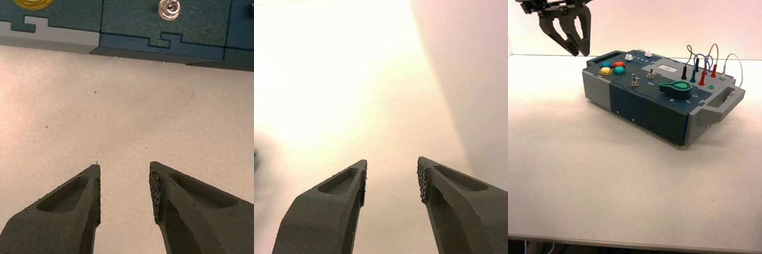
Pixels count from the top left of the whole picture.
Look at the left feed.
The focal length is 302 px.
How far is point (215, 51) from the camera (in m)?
0.237
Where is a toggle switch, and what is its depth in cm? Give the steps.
Position in the image: (169, 7)
Edge pixels: (157, 8), (180, 8)
Size in the image = 180 - 157 = 23 px
Real size: about 1.8 cm
Depth = focal length * real size / size in the image = 302 * 1.8 / 23 = 23.6 cm
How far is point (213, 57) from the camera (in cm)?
23.8
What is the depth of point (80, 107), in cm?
31.0
